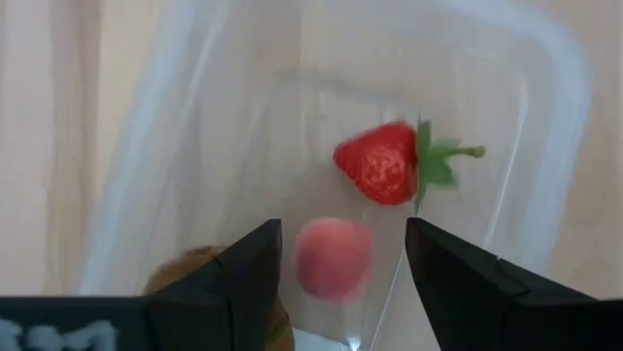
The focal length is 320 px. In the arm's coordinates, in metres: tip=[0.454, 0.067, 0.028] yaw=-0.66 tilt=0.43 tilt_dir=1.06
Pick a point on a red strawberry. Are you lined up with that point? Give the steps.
Red strawberry: pixel (381, 162)
Where the gripper would land: (341, 223)
Gap right in the image ≈ 0.014 m
Gap up in the image ≈ 0.025 m
Image right, in the arm's axes = (cos(yaw), sin(yaw)) = (cos(-0.66), sin(-0.66)) = (0.790, -0.613)
Image up, in the arm's axes = (-sin(yaw), cos(yaw)) = (0.613, 0.790)
Move = gap right × image right + gap up × image up = 0.014 × (0.790, -0.613) + 0.025 × (0.613, 0.790) = (0.026, 0.011) m
Goal = tip + move = (0.454, 0.067) + (0.026, 0.011) = (0.480, 0.078) m
Length of the move = √(0.026² + 0.011²) = 0.028 m
Lined up (within 0.02 m)? 0.028 ≥ 0.02, so no
